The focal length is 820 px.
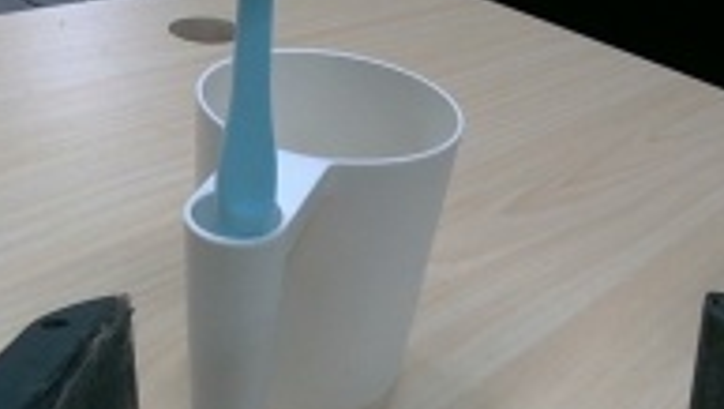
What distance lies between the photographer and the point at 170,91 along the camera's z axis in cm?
45.1

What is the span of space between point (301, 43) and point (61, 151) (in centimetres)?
20.4

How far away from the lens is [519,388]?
11.13 inches

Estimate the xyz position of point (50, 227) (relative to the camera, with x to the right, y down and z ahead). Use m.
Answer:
(-0.125, 0.009, 0.326)

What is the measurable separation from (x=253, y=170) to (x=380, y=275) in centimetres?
7.4

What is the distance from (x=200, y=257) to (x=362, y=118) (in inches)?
4.29

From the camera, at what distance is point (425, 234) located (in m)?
0.230

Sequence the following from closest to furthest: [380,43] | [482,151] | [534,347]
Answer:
[534,347] → [482,151] → [380,43]

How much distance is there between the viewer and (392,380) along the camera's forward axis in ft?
0.865

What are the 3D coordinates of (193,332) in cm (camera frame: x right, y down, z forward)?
(-3.8, 2.9, 18.1)

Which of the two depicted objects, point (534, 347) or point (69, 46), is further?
point (69, 46)

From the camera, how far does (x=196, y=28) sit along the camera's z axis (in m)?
0.538

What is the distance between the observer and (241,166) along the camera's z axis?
15.9 cm

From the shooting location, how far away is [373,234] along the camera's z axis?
212 mm

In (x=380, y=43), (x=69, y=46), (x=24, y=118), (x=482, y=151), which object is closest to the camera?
(x=24, y=118)

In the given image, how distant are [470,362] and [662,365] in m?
0.076

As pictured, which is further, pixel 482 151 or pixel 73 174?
pixel 482 151

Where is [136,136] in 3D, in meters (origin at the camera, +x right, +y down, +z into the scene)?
(-0.110, -0.032, 0.401)

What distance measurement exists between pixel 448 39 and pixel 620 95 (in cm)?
12.5

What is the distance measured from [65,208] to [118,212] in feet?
0.071

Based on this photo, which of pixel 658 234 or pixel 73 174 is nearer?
pixel 73 174

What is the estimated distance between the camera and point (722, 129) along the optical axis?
0.506 metres

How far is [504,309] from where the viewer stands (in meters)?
0.320
